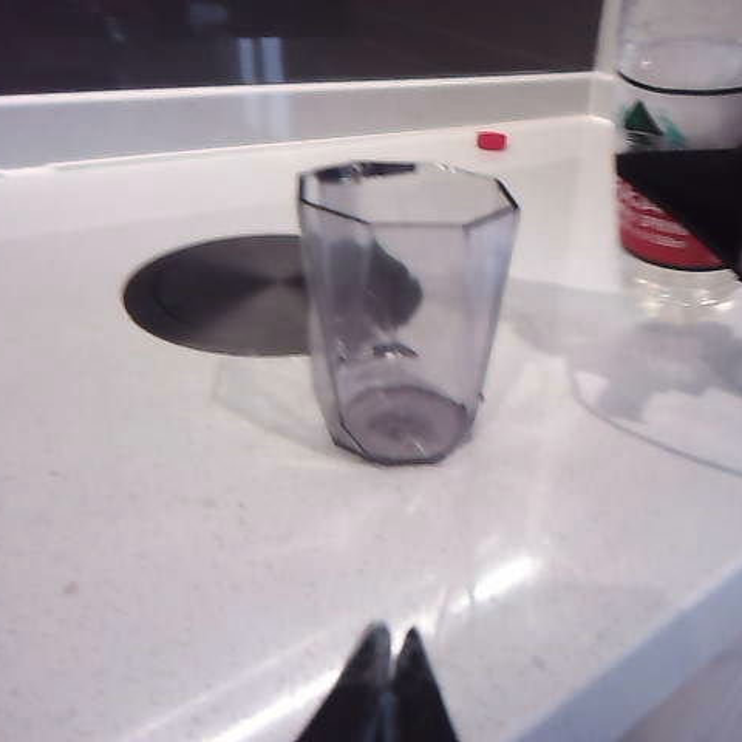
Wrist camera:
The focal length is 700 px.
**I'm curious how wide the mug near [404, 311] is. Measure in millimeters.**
~71 mm.

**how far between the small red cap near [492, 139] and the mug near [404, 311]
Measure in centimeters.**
~57.4 cm.

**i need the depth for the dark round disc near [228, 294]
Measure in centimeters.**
~40.2 cm.

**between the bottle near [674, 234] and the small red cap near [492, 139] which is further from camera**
The small red cap.

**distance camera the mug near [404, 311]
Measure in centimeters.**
~24.9 cm.

